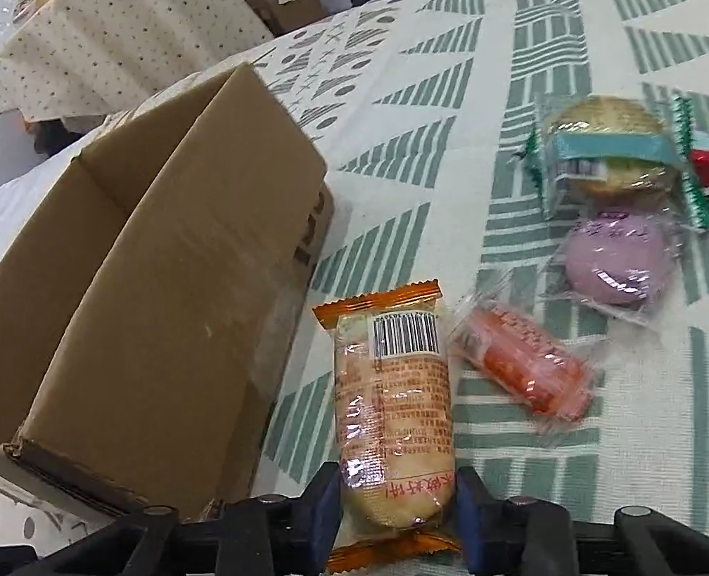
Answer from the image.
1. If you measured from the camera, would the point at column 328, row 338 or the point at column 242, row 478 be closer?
The point at column 242, row 478.
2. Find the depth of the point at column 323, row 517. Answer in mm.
104 mm.
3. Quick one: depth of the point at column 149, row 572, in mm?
67 mm.
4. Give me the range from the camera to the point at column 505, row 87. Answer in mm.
300 mm.
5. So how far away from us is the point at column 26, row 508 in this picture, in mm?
268 mm.
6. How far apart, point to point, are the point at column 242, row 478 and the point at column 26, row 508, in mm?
199 mm.
